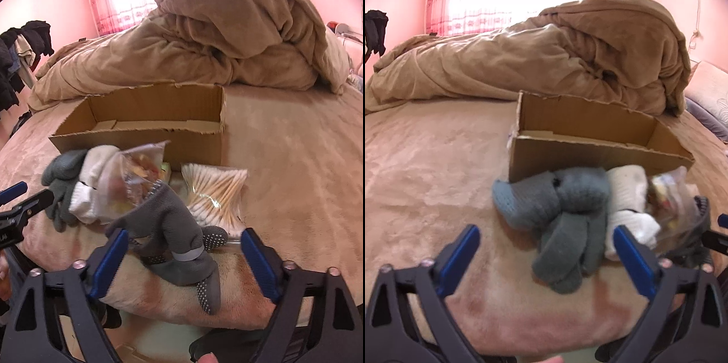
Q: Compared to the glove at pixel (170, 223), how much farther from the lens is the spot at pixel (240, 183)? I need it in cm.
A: 4 centimetres
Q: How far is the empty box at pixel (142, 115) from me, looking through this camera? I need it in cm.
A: 29 centimetres
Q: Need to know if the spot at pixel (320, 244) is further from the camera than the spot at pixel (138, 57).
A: No
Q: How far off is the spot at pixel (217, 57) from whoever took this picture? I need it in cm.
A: 36 centimetres
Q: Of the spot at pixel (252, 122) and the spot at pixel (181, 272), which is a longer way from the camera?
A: The spot at pixel (252, 122)
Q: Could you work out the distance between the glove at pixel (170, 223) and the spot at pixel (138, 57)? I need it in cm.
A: 42 centimetres
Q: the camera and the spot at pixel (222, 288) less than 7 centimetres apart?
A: No
